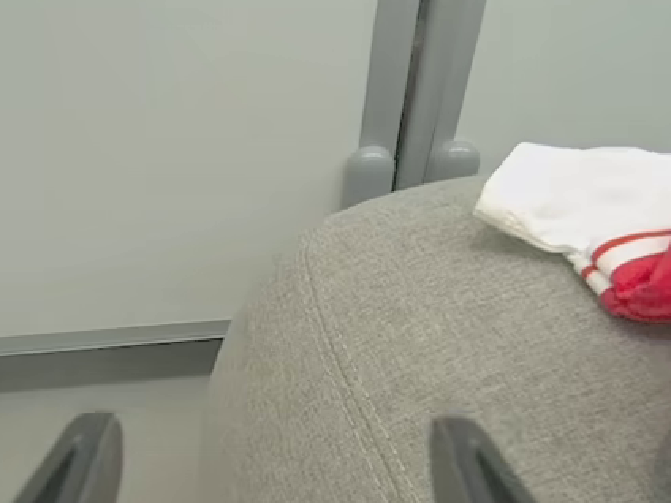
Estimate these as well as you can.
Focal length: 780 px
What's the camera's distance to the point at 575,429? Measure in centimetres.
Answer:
About 22 centimetres
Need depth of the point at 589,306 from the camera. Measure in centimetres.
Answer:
About 26 centimetres
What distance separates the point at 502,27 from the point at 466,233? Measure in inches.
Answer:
About 13 inches
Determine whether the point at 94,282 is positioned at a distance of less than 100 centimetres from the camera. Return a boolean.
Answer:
True
